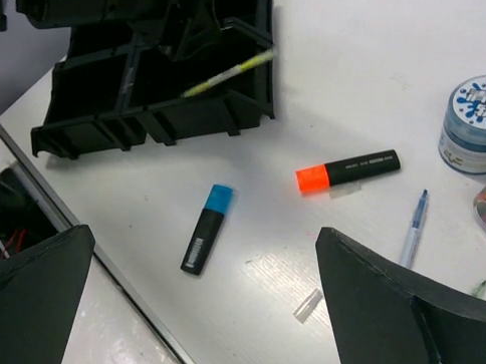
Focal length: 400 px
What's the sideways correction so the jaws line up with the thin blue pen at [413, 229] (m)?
0.187 meters to the right
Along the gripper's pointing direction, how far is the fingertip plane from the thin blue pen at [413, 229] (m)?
0.124 meters
